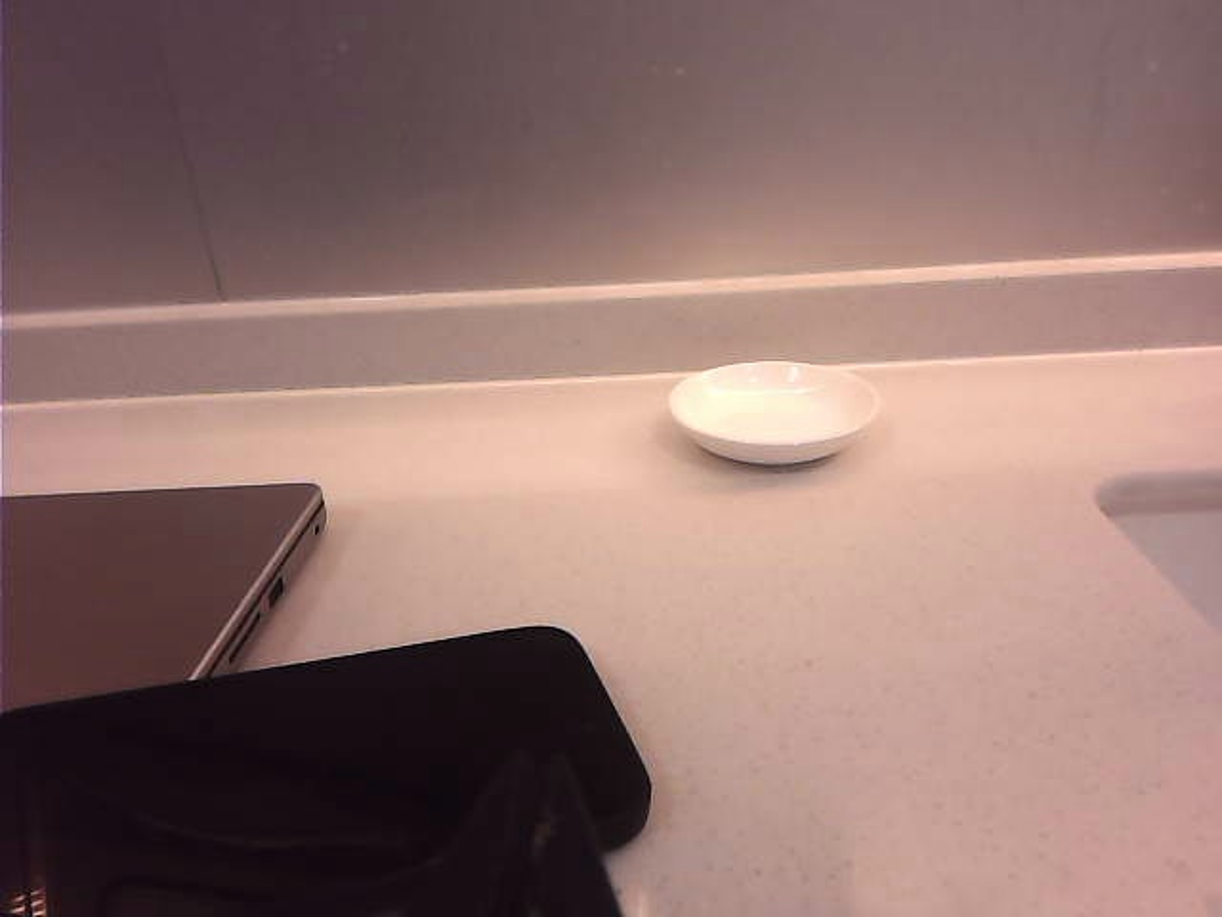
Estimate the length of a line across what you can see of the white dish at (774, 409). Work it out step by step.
True span ≈ 9.7 cm
Opposite edges: (671, 414), (879, 414)
Span in the image = 879 − 671 = 208 px
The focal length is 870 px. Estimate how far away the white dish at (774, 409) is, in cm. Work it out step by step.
Depth = focal length × true span / span in the image = 870 × 9.7 / 208 = 40.6 cm
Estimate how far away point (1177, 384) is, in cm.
46.3
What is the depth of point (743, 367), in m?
0.47
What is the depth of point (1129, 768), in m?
0.23
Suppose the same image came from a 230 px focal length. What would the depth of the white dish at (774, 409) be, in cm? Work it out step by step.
Depth = focal length × true span / span in the image = 230 × 9.7 / 208 = 10.7 cm
